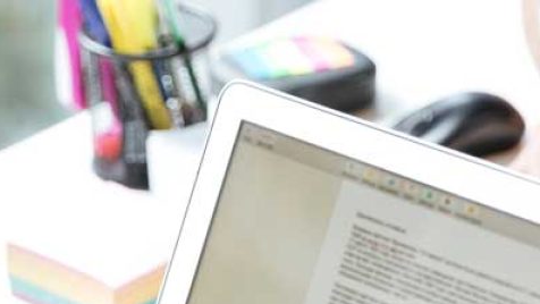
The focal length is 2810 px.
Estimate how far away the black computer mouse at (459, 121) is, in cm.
175.2
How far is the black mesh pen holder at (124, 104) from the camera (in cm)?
177.7
